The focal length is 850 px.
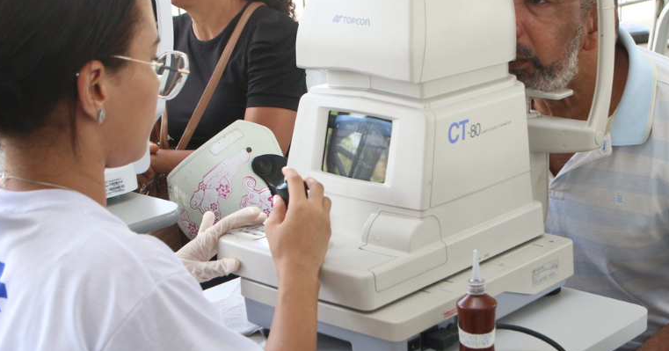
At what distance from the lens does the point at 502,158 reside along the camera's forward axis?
4.29ft

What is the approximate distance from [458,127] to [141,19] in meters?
0.46

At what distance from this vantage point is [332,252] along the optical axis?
1264 millimetres

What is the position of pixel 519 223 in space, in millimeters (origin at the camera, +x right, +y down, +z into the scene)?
(299, 79, 1356)

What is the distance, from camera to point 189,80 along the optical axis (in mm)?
2615

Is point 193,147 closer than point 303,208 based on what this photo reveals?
No

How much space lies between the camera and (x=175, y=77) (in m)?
1.35

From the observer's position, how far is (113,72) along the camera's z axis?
3.39 feet

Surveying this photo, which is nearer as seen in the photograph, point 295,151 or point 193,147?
point 295,151

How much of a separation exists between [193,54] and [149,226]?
0.87 m

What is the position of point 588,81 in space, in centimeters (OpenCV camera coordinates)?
(52, -19, 169)

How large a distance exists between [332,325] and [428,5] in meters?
0.48

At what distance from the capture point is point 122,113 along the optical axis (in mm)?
1073

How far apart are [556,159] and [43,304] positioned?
1.08 m

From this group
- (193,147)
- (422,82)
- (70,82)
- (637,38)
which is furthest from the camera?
(637,38)

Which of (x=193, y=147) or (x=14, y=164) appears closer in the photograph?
(x=14, y=164)

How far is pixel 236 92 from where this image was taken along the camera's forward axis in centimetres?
258

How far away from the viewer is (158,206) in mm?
2063

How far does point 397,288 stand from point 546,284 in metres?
0.31

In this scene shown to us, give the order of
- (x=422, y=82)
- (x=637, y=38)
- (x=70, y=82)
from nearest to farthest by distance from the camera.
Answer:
1. (x=70, y=82)
2. (x=422, y=82)
3. (x=637, y=38)

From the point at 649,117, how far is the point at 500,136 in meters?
0.38

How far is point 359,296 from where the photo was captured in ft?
3.86

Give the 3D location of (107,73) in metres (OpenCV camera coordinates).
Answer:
(-0.27, -0.12, 1.02)
